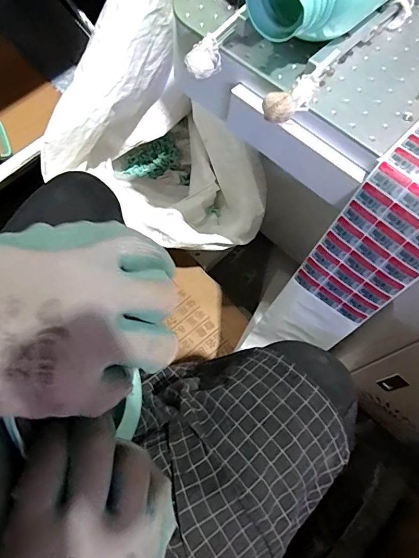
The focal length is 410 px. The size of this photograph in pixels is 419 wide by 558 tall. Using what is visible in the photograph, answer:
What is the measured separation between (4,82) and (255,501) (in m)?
0.998

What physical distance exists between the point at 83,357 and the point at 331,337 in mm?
505

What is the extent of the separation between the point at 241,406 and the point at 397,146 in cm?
31.1

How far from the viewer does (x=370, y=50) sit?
1.577ft

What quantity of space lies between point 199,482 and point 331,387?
0.489 feet

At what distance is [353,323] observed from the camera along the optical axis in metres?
0.578

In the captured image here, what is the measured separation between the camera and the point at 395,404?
810 mm

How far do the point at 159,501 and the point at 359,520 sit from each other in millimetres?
753

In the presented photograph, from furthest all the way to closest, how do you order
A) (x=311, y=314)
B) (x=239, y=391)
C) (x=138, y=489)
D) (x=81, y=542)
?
(x=311, y=314) → (x=239, y=391) → (x=138, y=489) → (x=81, y=542)

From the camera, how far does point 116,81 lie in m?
0.745

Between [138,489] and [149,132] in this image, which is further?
[149,132]

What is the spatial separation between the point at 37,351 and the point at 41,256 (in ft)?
0.142

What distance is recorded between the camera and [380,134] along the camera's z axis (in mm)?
433

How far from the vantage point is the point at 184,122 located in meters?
1.202

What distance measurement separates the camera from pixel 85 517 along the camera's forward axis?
0.214 meters

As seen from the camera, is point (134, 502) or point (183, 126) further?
point (183, 126)

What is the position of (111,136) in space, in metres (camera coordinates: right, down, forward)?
(-0.242, -0.354, 0.979)

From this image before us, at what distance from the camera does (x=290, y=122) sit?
0.472m

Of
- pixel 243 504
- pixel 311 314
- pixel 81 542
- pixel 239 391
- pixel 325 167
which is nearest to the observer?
pixel 81 542

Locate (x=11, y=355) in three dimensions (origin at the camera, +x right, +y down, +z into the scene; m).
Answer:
(-0.086, 0.033, 0.177)

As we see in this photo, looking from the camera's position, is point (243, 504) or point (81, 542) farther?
point (243, 504)

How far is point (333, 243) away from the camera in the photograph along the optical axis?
1.670 ft

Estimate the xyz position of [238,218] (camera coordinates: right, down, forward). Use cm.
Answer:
(6.5, -13.8, 92.0)
